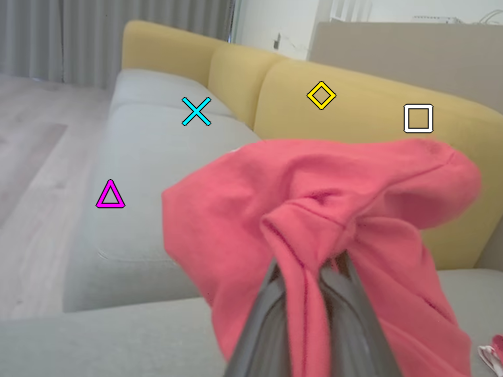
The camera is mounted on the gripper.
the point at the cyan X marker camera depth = 1.46 m
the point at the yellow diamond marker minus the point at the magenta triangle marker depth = 0.33 m
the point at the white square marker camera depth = 0.65 m
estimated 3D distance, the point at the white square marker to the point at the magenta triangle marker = 0.65 m
